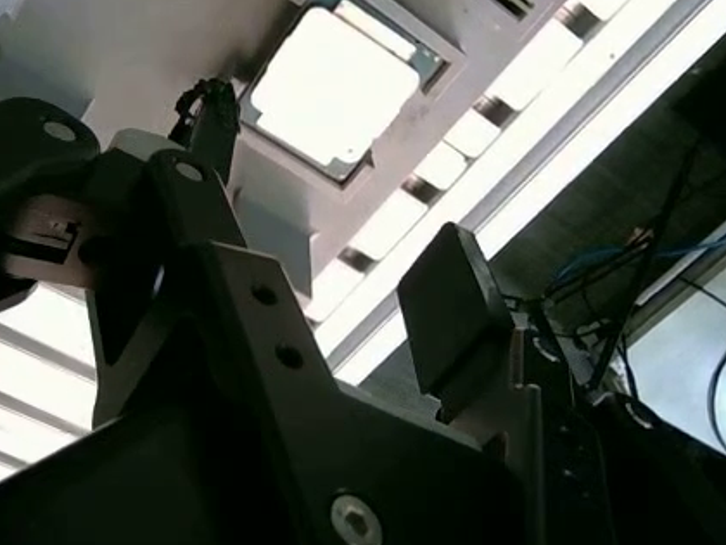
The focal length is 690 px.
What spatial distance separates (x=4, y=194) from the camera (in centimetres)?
8.7

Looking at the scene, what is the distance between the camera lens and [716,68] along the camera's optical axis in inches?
45.11

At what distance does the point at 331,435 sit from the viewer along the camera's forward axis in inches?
3.01

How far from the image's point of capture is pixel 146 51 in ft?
0.704

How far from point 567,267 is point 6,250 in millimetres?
1340

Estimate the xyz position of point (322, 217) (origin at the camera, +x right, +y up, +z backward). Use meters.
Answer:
(-0.016, 0.021, -0.261)

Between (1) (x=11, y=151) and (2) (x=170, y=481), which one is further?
(1) (x=11, y=151)

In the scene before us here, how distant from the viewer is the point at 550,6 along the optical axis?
220mm

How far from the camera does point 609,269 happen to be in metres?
1.242

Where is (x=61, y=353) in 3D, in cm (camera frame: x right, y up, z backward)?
(-13.6, -3.7, -29.8)

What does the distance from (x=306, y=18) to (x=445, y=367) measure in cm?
11.6

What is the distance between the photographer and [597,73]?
0.799ft

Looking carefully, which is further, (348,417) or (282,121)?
(282,121)

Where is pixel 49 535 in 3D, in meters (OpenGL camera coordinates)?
(-0.026, -0.022, -0.056)

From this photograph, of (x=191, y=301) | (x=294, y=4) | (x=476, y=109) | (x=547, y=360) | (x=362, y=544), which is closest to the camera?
(x=362, y=544)

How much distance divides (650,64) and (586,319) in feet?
3.845

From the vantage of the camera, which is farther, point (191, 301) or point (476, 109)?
point (476, 109)

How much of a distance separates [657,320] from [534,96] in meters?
1.148

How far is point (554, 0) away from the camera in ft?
0.720

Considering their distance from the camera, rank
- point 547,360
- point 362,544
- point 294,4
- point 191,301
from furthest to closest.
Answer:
point 294,4 > point 547,360 > point 191,301 > point 362,544

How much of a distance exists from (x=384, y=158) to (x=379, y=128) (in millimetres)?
25

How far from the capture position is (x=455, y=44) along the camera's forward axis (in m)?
0.223
